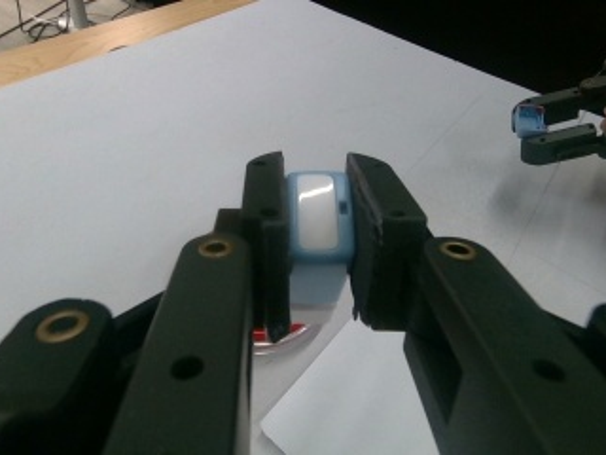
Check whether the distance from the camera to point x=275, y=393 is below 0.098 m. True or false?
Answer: false
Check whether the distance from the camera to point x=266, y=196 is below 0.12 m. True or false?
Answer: true
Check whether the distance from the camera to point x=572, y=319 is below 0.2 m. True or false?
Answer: false
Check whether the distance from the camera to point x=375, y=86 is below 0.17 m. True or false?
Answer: false
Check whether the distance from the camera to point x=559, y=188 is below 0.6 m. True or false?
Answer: true
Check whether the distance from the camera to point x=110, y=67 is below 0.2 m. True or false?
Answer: false
